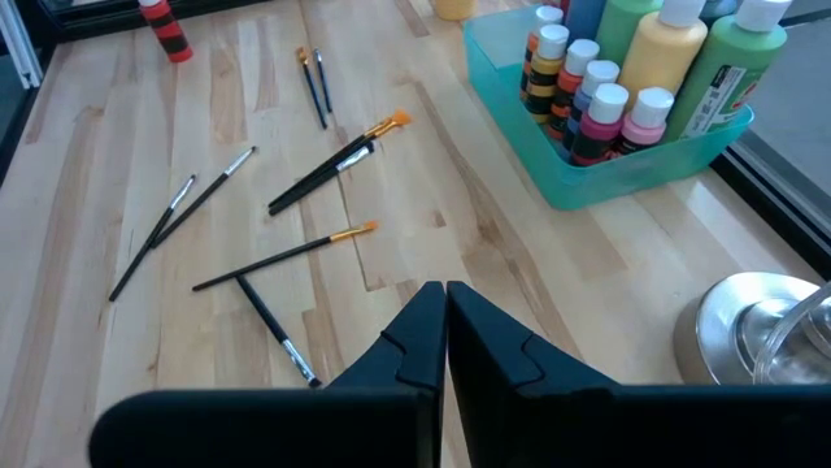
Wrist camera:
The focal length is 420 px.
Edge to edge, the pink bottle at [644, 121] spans 3.2 centimeters.
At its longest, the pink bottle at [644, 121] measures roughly 5.1 centimeters.
